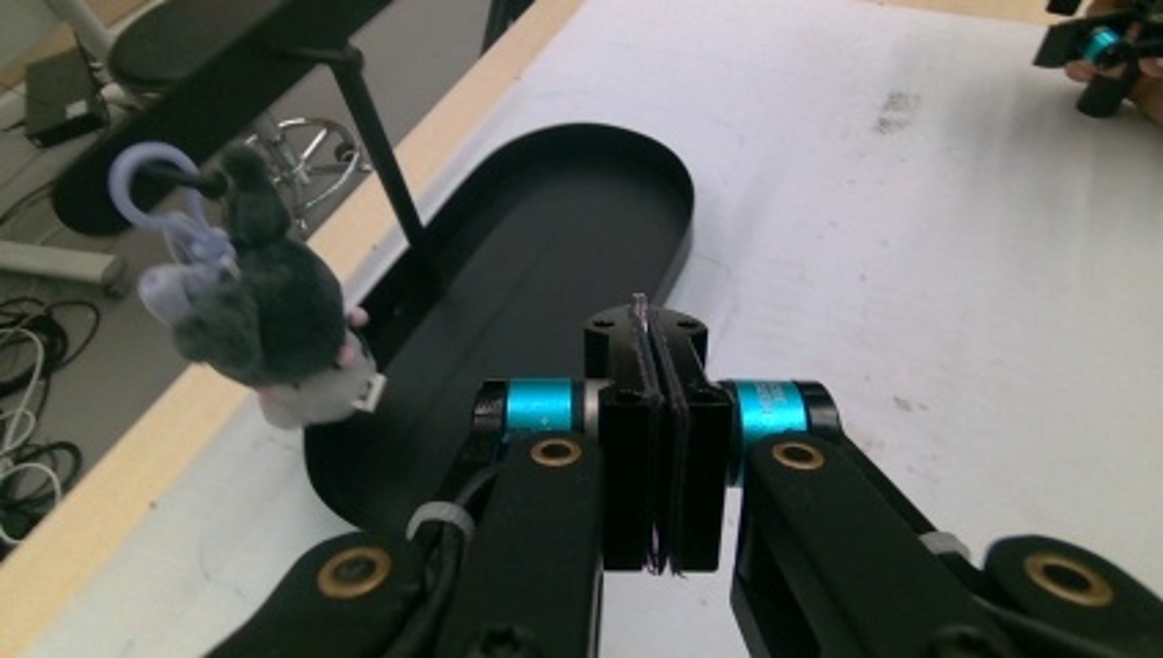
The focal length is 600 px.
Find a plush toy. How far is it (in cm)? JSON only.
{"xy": [248, 294], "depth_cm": 22.3}
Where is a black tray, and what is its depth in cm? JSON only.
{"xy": [558, 234], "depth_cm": 39.8}
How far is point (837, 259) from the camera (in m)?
0.36
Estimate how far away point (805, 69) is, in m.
0.47
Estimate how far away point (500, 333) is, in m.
0.36
